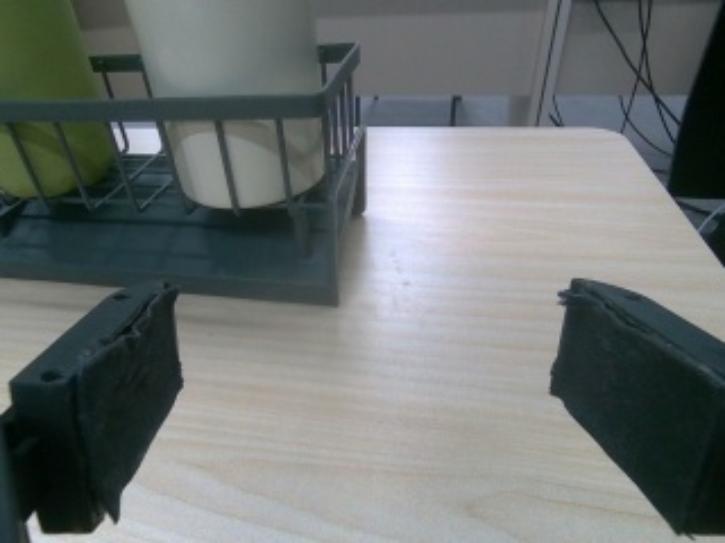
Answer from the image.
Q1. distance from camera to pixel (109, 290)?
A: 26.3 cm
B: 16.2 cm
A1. A: 26.3 cm

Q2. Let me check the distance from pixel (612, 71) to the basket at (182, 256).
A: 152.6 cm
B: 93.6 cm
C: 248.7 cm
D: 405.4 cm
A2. A: 152.6 cm

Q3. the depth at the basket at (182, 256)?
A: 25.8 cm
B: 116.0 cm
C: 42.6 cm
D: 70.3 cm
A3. A: 25.8 cm

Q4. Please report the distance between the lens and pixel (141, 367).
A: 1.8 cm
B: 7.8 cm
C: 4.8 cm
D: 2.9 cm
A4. B: 7.8 cm

